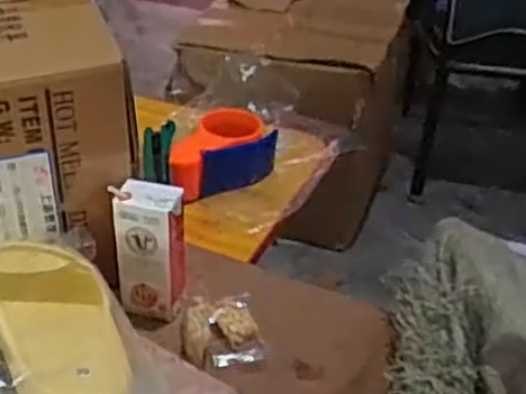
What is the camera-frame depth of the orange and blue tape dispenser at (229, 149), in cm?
93.0
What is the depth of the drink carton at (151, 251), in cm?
70.7
